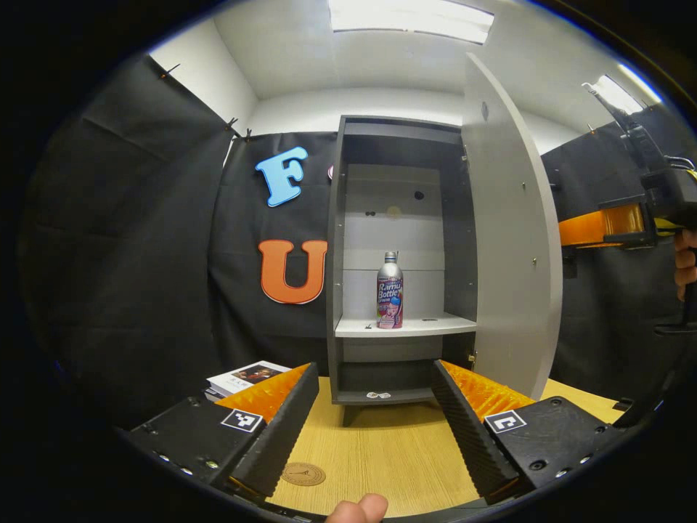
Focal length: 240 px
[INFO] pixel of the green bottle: Not found.
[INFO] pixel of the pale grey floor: Pale grey floor not visible.
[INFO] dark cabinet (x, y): column 348, row 240
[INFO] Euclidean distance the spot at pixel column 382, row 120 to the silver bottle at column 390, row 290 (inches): 19.9
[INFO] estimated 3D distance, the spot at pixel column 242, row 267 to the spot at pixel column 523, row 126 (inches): 40.7
